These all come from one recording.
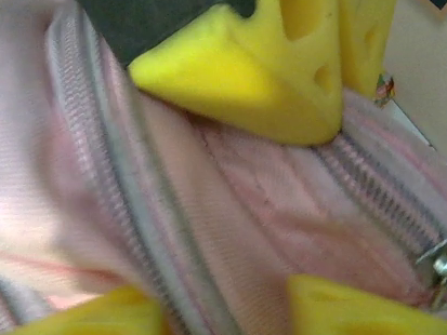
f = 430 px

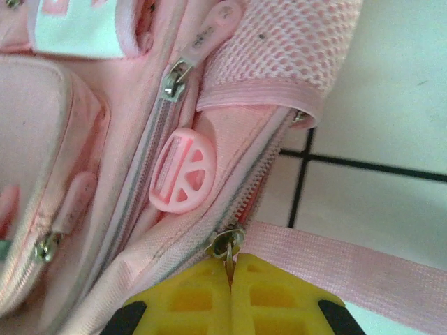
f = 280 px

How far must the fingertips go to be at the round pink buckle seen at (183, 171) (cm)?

approximately 3.7 centimeters

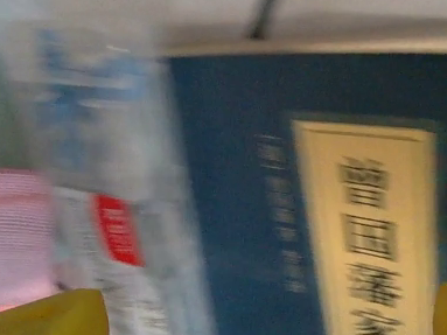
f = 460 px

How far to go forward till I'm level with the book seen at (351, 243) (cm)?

approximately 2.5 centimeters

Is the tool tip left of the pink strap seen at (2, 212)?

no

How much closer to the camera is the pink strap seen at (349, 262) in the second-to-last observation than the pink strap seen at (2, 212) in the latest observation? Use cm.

3.0 centimeters

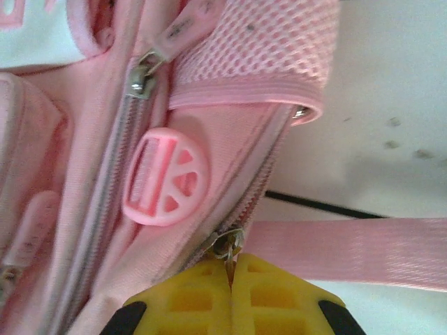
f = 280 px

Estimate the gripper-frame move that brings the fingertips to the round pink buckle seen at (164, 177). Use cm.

2.2 centimeters to the left, then 2.9 centimeters up, then 1.3 centimeters forward

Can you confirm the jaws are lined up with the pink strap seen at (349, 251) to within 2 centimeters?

no

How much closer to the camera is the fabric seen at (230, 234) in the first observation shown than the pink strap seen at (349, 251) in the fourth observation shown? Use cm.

2.8 centimeters

